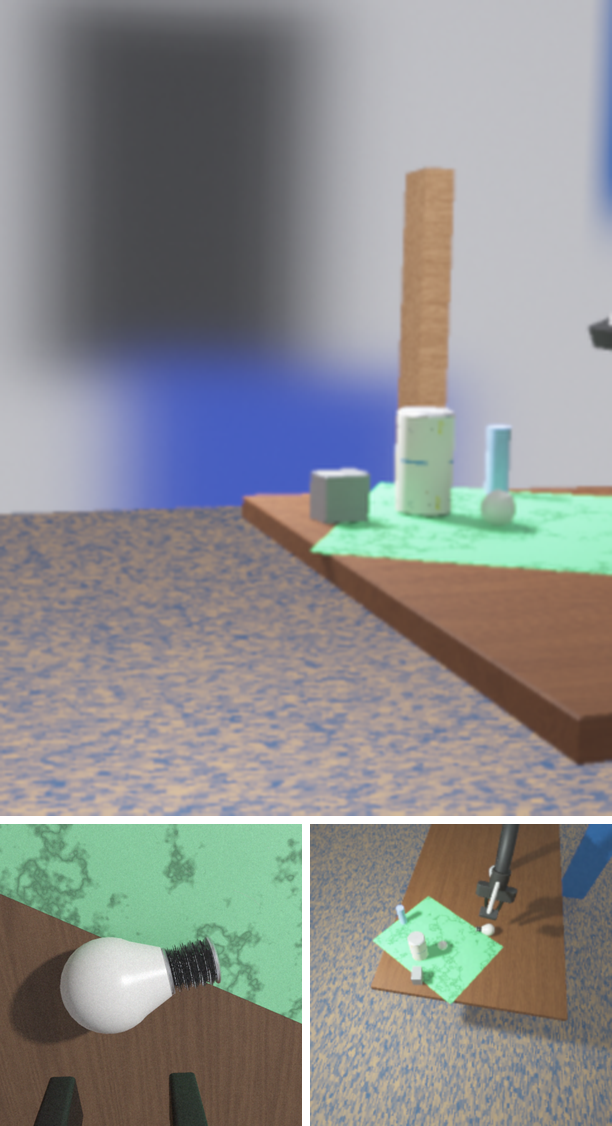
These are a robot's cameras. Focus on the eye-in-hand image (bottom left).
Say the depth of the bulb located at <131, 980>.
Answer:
174 mm
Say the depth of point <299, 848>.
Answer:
200 mm
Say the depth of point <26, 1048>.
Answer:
236 mm
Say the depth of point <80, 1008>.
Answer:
175 mm
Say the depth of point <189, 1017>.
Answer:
235 mm
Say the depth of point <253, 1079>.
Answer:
256 mm
